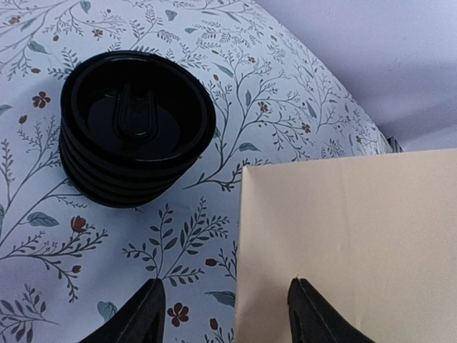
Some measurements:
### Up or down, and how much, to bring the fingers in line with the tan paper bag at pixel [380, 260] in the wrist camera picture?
Roughly 0.018 m up.

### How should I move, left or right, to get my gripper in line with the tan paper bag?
right

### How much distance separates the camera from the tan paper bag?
Estimated at 0.082 m.

